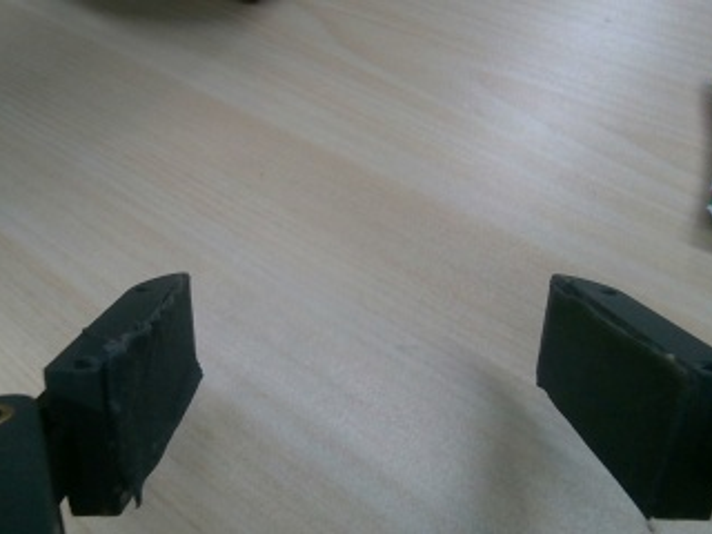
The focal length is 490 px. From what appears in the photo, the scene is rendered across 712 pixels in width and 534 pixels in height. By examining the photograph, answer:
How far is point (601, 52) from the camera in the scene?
0.631 ft

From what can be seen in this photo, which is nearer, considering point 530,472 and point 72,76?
point 530,472

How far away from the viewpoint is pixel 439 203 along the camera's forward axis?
0.146 meters

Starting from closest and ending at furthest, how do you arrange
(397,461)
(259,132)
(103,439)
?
(103,439), (397,461), (259,132)

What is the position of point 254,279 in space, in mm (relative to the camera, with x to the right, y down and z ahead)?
(-27, 3, 128)

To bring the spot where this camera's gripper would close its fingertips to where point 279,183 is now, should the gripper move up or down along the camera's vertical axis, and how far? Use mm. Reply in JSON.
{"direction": "up", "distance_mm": 32}

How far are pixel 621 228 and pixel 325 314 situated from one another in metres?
0.090

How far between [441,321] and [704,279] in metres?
0.074

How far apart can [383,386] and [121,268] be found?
77 millimetres

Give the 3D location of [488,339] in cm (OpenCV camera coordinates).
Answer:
(3.2, 1.8, 12.2)

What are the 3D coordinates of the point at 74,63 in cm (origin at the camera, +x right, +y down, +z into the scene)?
(-10.7, -7.7, 17.5)

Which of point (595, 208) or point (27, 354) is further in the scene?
point (595, 208)

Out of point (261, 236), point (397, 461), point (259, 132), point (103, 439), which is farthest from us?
point (259, 132)

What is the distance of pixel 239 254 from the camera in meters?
0.132

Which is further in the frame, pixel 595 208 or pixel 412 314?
pixel 595 208

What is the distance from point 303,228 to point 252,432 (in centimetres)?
5.8

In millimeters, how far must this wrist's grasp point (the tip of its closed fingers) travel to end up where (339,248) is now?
26

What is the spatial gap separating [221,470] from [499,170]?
117 millimetres

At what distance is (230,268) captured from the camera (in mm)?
130

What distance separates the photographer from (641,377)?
0.071 metres

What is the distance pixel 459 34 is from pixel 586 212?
0.308ft

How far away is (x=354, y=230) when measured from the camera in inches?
5.47

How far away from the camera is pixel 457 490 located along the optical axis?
0.103 m

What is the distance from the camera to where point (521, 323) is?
0.412 ft

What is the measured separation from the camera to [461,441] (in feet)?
0.356

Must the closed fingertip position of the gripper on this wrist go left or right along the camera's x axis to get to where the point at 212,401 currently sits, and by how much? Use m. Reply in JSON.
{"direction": "left", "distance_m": 0.034}

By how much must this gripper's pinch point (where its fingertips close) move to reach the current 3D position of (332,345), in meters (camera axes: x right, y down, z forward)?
(-0.007, 0.013, 0.006)
